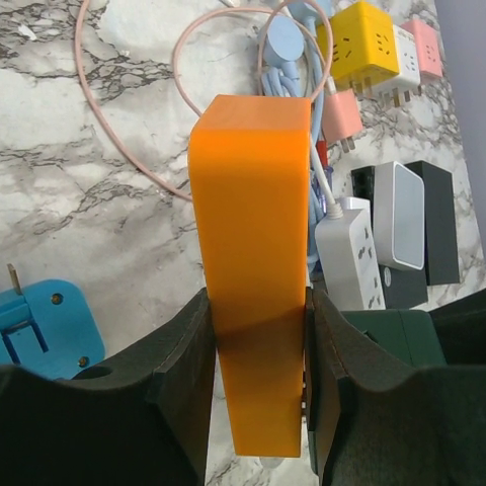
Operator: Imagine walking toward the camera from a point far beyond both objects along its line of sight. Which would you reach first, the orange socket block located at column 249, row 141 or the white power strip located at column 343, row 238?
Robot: The white power strip.
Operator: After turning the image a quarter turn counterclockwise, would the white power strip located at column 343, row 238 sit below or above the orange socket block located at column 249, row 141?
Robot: Above.
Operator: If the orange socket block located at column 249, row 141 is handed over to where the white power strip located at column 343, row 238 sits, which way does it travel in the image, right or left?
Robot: Right.
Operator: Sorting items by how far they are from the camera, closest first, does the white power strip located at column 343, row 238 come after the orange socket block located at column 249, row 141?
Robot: Yes.
